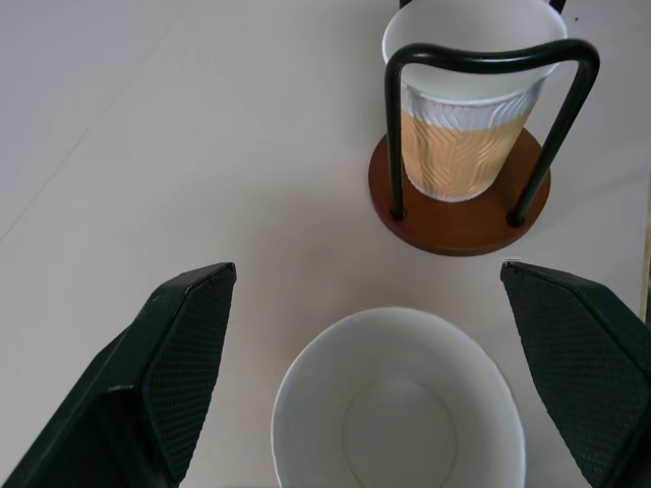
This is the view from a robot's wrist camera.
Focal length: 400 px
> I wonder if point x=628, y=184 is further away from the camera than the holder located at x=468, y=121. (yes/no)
Yes.
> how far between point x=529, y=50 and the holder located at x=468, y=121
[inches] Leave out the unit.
1.7
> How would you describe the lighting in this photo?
Dim and soft
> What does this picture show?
Two dark gripper fingers reach over a white cup, with a paper cup in a holder with a round brown base and black rails standing behind it.
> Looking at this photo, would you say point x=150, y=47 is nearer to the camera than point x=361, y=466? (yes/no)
No.
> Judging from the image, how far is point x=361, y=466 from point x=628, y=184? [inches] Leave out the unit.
8.4
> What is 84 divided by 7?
12
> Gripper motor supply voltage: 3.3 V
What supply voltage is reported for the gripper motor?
3.3 V
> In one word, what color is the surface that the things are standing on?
White
